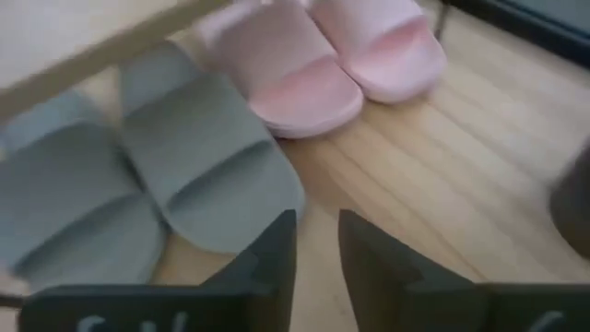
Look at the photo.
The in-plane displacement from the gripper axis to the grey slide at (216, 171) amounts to 6.9 cm to the left and 2.8 cm down.
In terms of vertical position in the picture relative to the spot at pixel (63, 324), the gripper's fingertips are further up.
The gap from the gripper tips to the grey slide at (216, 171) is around 14.1 cm.
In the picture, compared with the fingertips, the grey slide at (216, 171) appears higher.
